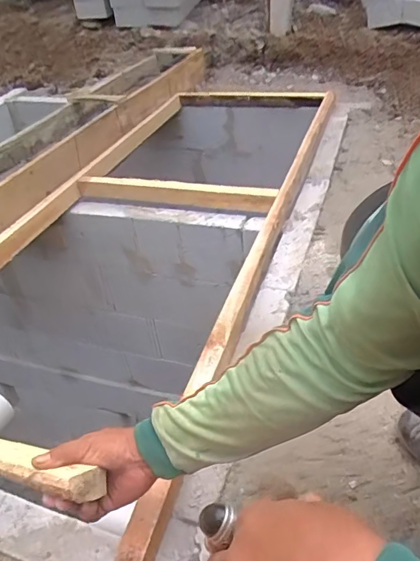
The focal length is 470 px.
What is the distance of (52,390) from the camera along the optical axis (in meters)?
2.036

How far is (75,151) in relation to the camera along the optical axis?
4.863ft

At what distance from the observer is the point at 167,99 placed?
6.814 feet

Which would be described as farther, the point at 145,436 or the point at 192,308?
the point at 192,308

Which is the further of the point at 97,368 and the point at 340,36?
the point at 340,36

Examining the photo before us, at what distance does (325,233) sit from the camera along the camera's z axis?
1215mm

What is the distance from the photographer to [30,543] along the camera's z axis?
628 millimetres

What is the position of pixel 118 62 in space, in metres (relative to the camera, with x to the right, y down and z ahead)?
(-0.484, -1.139, 2.522)

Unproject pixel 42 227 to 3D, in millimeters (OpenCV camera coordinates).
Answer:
(-482, -151, 1345)

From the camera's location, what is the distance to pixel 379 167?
5.204 ft

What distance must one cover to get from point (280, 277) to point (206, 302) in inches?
16.57

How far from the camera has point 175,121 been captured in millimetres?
2073

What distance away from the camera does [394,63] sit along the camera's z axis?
2244mm

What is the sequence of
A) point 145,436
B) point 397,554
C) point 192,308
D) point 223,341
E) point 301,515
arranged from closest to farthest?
point 397,554 → point 301,515 → point 145,436 → point 223,341 → point 192,308

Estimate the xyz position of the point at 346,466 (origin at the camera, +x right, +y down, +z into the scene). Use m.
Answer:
(0.206, 0.281, 0.688)

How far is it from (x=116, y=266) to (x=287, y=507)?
1220 millimetres

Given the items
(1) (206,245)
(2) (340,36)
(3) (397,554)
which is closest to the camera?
(3) (397,554)

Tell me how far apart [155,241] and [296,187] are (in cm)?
43.6

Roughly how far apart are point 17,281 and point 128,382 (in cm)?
56.2

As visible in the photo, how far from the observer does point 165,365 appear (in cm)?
164.5

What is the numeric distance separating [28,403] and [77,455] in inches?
72.04

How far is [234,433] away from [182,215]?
928mm

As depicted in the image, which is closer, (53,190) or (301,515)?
(301,515)
